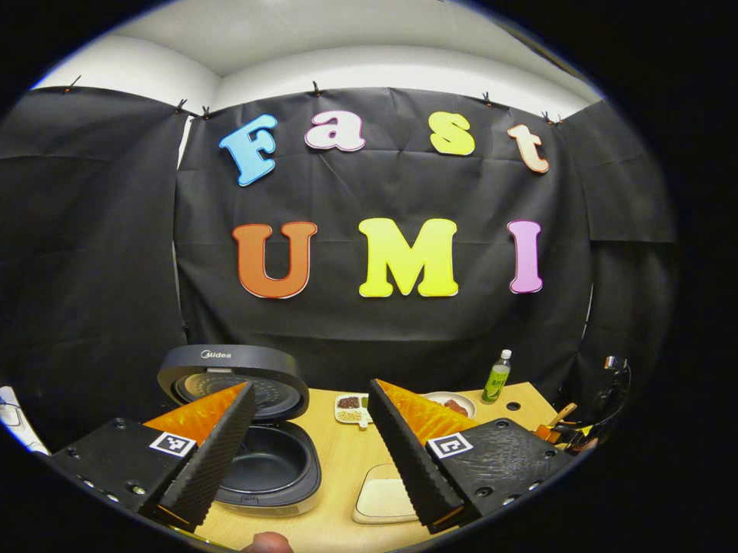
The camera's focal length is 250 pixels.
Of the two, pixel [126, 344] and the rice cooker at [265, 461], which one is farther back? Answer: pixel [126, 344]
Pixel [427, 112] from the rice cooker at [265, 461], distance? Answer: 1.333m
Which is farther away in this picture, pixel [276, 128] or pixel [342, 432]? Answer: pixel [276, 128]
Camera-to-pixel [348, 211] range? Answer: 0.807m
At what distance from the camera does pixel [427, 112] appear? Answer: 0.765m
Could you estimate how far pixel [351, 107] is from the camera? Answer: 0.765m
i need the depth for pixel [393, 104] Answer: 0.759m
